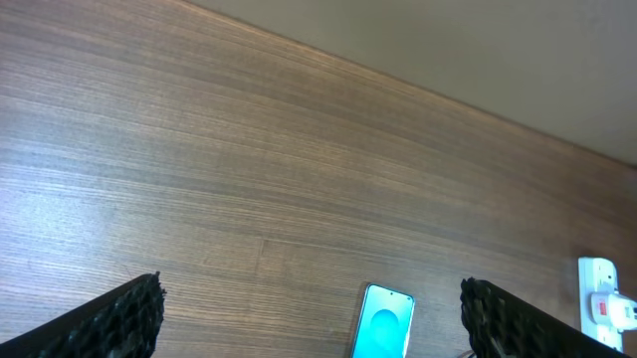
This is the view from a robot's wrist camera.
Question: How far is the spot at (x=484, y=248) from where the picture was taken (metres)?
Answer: 0.491

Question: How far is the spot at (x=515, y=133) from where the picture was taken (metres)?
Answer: 0.570

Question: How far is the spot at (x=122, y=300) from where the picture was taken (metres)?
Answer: 0.077

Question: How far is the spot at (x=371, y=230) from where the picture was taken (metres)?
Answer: 0.440

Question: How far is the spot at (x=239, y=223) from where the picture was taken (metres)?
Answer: 0.387

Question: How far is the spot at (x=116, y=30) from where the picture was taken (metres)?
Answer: 0.394

